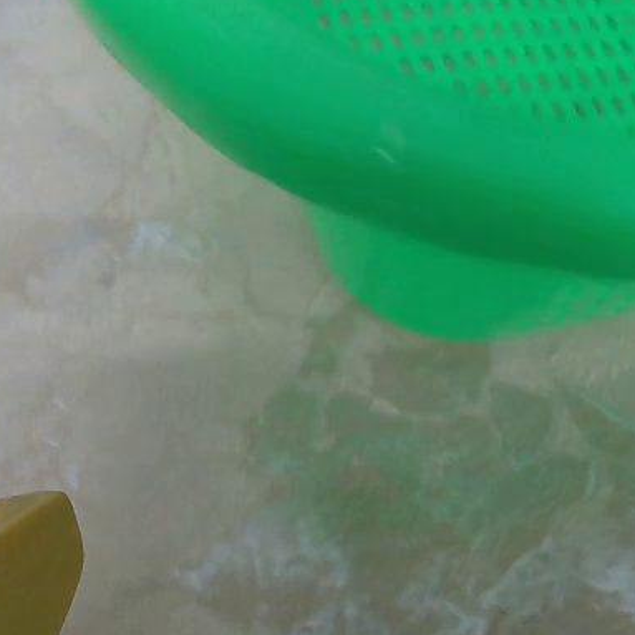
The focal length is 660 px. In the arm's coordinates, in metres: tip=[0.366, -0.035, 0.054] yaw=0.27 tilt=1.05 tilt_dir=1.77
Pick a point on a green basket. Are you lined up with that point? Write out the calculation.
Green basket: pixel (421, 111)
Where the gripper would land if lowered straight down: (381, 574)
Gap right in the picture ~ -0.006 m (as if seen from straight overhead; perspective puts the point's pixel right of the landing spot)
Gap up in the picture ~ 0.018 m
Picture right, in the arm's axes = (cos(yaw), sin(yaw)) = (cos(0.27), sin(0.27)) = (0.964, 0.267)
Picture up, in the arm's axes = (-sin(yaw), cos(yaw)) = (-0.267, 0.964)
Move = gap right * picture right + gap up * picture up = -0.006 * (0.964, 0.267) + 0.018 * (-0.267, 0.964) = (-0.011, 0.016) m
Goal = tip + move = (0.366, -0.035) + (-0.011, 0.016) = (0.355, -0.019) m
Length of the move = sqrt((-0.011)**2 + 0.016**2) = 0.019 m
Lined up (within 0.02 m)? 0.019 < 0.02, so yes
